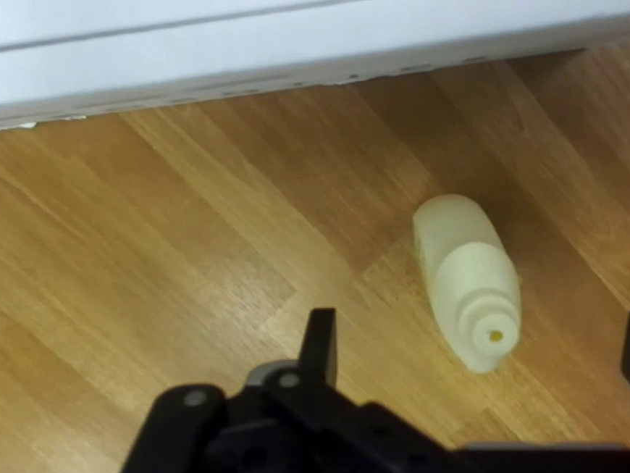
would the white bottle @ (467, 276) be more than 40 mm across No.
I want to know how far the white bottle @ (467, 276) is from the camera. 15.8 cm.
